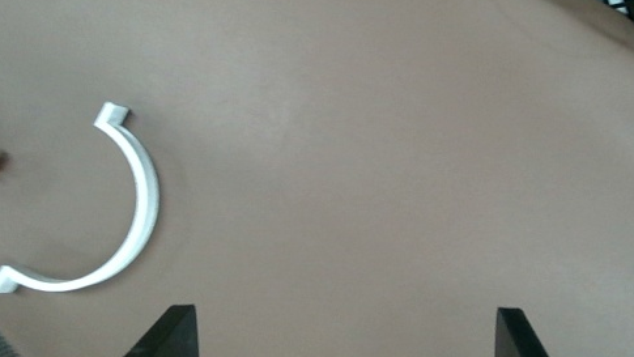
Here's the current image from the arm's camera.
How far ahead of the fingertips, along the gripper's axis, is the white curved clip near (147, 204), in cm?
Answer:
Something like 29.4 centimeters.
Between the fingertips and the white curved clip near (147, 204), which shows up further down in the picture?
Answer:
The fingertips are further down in the picture.
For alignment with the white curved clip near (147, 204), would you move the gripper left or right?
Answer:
Left, as far as I can tell.
